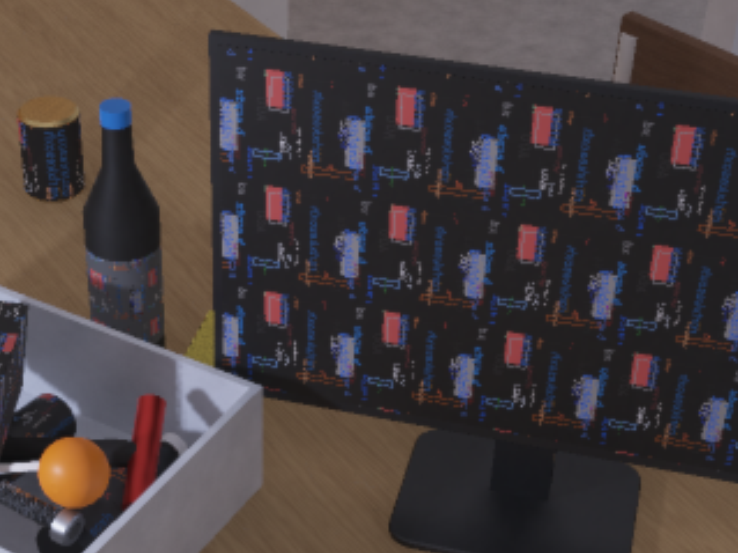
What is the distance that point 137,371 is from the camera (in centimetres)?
149.9

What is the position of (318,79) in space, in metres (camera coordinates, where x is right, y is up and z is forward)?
(-0.042, 0.159, 1.291)

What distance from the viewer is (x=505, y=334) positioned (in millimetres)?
1385

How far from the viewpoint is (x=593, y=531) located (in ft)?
4.783

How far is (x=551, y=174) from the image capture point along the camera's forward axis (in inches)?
50.80

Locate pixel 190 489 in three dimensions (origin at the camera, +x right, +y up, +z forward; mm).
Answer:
(-155, -186, 1368)

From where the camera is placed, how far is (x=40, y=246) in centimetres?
183.2

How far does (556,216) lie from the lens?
1.310 metres

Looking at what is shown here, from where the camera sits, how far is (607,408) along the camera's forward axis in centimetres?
140.3

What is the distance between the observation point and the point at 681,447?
1408 millimetres

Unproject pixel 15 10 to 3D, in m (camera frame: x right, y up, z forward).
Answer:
(-0.529, 0.398, 2.361)

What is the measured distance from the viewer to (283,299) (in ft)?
4.655
